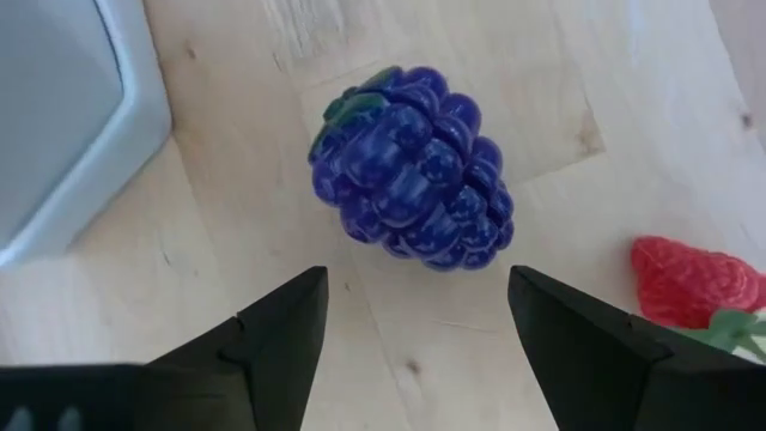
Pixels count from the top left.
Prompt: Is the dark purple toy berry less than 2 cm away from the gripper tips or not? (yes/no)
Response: no

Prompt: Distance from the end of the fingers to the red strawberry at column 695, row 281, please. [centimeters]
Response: I estimate 7.5 cm.

